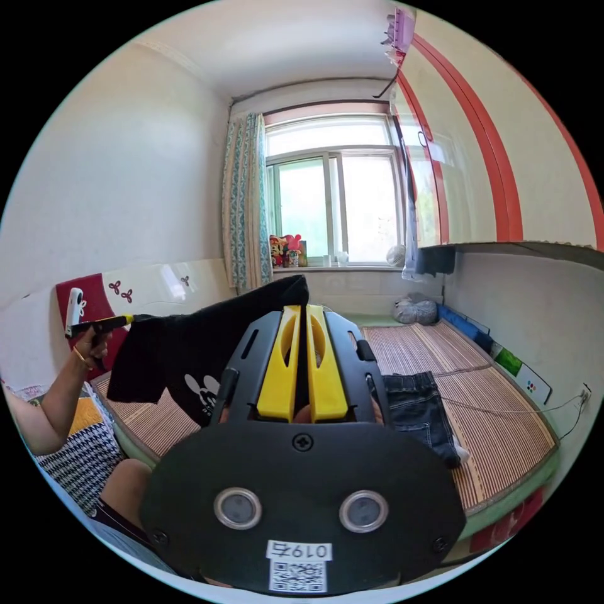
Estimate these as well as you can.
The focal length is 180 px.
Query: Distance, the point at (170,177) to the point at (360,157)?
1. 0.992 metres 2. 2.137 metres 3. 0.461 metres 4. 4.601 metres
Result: 2
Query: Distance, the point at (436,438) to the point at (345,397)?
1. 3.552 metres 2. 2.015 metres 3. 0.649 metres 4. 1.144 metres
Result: 3
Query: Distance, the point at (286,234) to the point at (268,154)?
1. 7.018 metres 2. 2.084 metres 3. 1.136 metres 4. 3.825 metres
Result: 3
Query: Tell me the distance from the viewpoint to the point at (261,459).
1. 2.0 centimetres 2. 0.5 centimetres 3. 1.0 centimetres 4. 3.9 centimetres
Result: 4
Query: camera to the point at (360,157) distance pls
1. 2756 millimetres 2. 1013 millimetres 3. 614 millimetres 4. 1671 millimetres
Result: 4
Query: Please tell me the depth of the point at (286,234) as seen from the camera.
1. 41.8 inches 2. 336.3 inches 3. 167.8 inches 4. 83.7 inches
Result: 4
